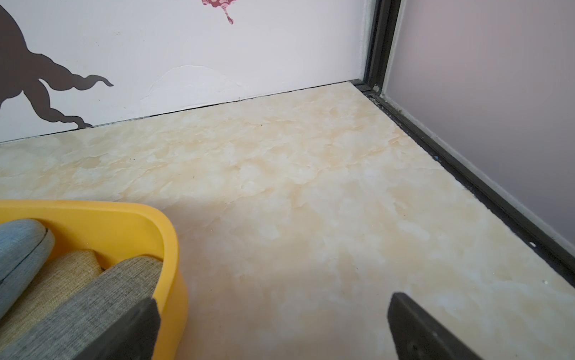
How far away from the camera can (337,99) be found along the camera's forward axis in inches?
17.04

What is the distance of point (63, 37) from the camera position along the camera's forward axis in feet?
1.183

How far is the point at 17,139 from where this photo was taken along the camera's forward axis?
398 millimetres

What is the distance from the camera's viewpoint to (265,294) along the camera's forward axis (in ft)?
0.630

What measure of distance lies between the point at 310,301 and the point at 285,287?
0.074 feet

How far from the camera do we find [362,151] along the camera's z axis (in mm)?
319

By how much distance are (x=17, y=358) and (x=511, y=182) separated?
451mm

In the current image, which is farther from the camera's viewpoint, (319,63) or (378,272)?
(319,63)

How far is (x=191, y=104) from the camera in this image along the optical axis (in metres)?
0.466

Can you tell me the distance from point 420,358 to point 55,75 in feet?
1.904

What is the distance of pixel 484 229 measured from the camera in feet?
0.758

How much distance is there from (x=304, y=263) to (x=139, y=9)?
0.439 m

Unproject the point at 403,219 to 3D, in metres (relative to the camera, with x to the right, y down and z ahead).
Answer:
(0.113, 0.036, 0.241)

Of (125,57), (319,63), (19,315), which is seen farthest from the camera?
(319,63)

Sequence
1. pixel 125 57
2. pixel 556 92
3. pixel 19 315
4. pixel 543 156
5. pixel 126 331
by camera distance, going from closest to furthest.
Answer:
pixel 126 331 < pixel 19 315 < pixel 556 92 < pixel 543 156 < pixel 125 57

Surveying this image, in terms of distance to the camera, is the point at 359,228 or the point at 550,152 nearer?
the point at 359,228

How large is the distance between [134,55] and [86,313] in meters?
0.412

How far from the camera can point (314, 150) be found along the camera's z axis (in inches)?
12.88

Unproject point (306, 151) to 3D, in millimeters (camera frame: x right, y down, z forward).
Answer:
(24, -37, 326)

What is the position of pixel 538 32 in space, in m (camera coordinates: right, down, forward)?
(0.248, -0.136, 0.248)

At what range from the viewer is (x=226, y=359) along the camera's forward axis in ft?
0.533

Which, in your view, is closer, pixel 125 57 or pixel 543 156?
pixel 543 156

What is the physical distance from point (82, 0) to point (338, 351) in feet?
1.746
